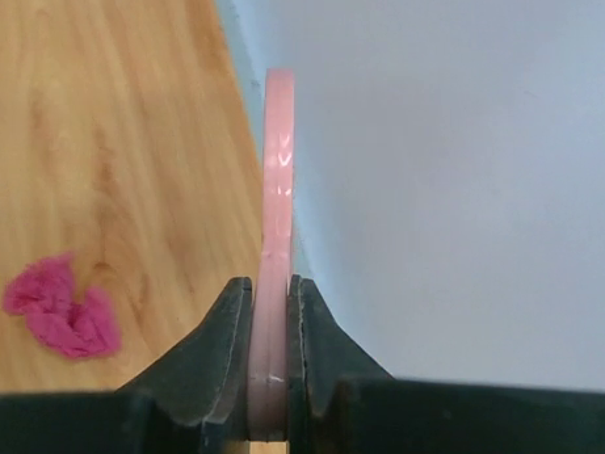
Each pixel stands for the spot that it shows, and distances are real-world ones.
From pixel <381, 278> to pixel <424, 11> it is 186 millimetres.
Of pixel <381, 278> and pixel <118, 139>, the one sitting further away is pixel <381, 278>.
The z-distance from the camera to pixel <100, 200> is 346 millimetres.
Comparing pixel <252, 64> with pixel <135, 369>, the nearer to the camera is pixel <135, 369>.
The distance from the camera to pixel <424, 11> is 367 millimetres.
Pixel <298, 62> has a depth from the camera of 443 millimetres.
